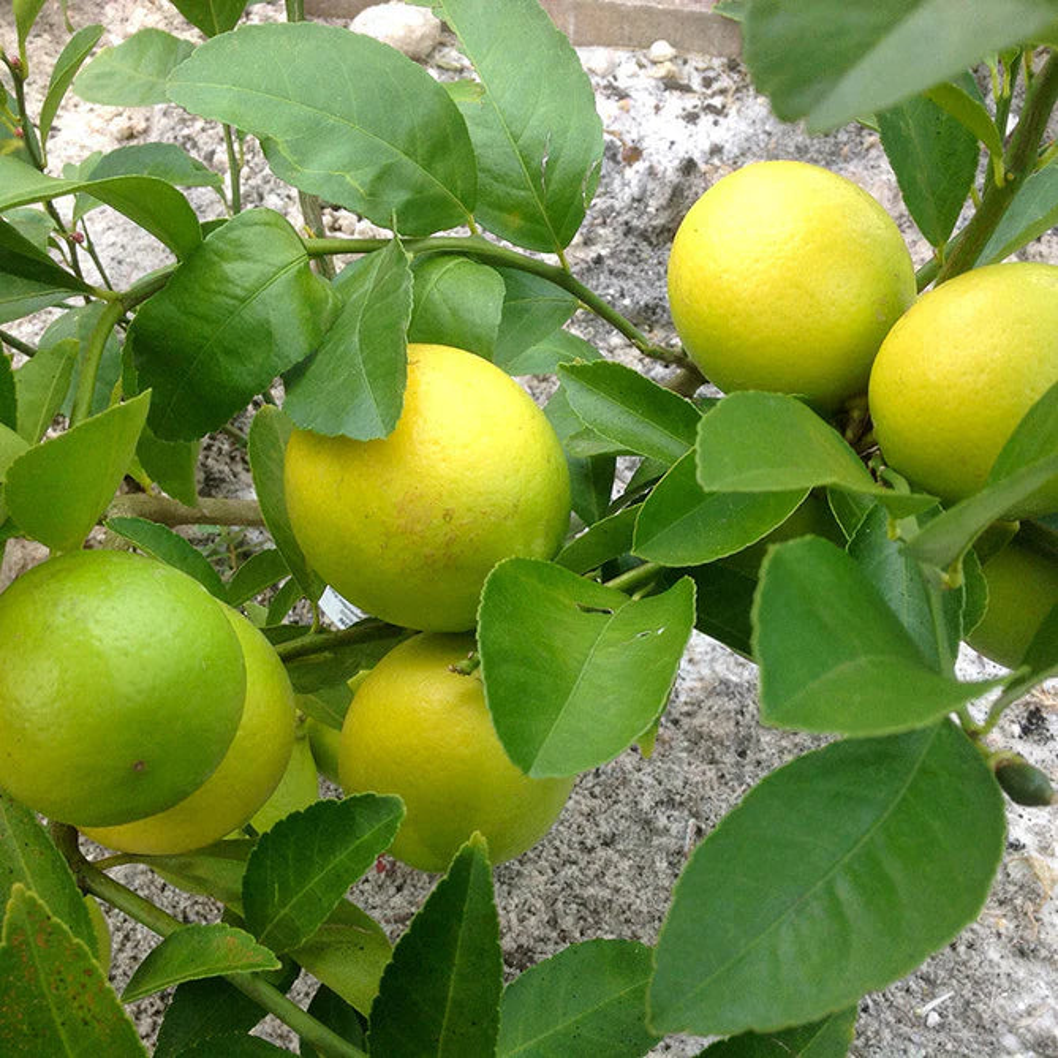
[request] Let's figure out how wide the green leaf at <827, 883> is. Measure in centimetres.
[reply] 5.1
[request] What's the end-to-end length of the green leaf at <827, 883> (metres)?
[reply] 0.090
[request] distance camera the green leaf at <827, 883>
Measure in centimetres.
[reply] 36.2
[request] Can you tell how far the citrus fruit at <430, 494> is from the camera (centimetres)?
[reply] 44.2
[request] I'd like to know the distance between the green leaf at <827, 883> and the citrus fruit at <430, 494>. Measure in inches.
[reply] 5.8
